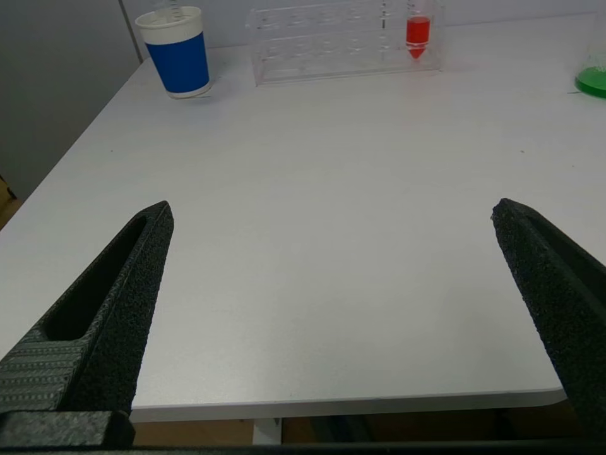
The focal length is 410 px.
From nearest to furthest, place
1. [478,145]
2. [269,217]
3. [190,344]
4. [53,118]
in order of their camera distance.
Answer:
1. [190,344]
2. [269,217]
3. [478,145]
4. [53,118]

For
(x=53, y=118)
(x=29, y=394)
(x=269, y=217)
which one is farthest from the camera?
(x=53, y=118)

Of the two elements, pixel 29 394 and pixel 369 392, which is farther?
pixel 369 392

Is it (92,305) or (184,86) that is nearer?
(92,305)

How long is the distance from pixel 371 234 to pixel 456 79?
0.938ft

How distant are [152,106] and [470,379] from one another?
0.471m

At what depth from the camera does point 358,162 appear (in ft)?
1.223

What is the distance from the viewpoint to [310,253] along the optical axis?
0.294m

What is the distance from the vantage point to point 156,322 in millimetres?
264

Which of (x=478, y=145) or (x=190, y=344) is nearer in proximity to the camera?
(x=190, y=344)

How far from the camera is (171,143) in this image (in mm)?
437

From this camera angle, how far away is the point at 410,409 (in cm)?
21.7

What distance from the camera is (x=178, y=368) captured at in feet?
0.781

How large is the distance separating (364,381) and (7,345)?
0.230 metres

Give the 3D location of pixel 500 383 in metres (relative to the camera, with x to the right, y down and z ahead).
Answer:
(0.103, 0.081, 0.210)

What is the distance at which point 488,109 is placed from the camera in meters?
0.418

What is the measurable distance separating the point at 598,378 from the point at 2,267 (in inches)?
15.00

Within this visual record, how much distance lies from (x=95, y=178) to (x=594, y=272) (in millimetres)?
417

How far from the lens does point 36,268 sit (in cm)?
31.4

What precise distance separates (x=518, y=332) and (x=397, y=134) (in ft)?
0.755

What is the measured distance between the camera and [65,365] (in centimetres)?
6.9

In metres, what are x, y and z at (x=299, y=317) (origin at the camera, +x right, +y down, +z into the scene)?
(-0.002, 0.056, 0.255)

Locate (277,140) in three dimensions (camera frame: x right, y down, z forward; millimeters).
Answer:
(-26, -89, 416)
